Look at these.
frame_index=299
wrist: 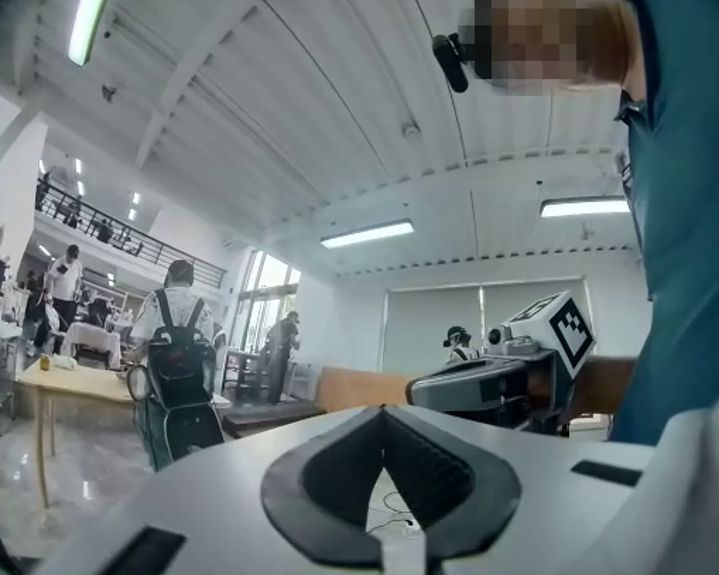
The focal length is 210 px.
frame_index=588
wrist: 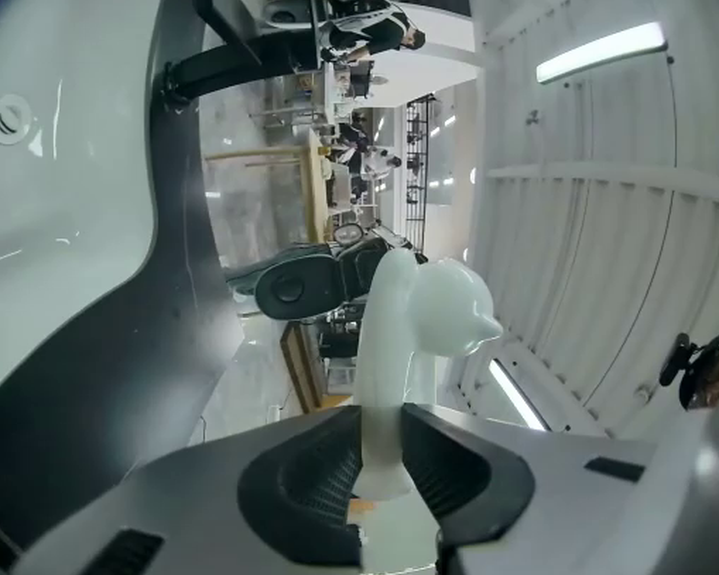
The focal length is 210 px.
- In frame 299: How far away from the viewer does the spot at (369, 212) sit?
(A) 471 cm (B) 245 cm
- (B) 245 cm
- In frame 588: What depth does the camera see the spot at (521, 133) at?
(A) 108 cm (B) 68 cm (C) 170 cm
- (C) 170 cm
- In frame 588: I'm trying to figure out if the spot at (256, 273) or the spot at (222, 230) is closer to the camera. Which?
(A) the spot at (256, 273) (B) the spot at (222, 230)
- (A) the spot at (256, 273)
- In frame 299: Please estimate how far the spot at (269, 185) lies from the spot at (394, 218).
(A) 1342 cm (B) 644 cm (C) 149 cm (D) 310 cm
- (C) 149 cm
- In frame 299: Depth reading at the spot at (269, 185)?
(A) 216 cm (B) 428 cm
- (A) 216 cm
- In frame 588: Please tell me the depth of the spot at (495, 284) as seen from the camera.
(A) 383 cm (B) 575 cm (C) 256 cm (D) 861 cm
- (C) 256 cm
